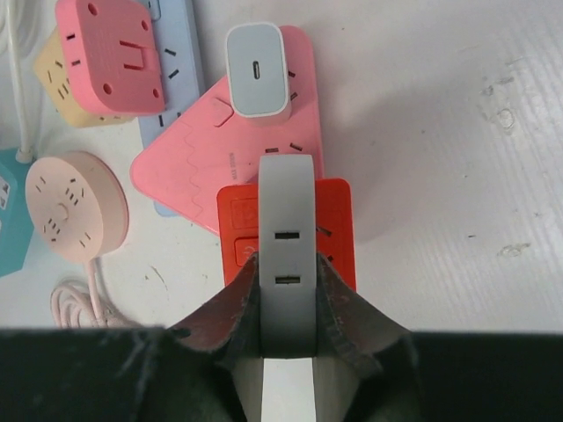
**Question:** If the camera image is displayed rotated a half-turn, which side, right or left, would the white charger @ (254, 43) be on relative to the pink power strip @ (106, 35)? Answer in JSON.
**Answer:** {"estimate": "left"}

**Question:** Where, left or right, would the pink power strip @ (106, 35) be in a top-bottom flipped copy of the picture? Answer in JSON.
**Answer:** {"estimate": "left"}

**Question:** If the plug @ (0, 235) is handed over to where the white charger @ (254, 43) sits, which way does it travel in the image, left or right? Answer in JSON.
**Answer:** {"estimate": "right"}

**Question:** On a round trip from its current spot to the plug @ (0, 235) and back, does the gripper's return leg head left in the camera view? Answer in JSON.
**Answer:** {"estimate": "no"}

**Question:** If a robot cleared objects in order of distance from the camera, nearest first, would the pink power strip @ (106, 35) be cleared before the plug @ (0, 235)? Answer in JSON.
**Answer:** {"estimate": "yes"}

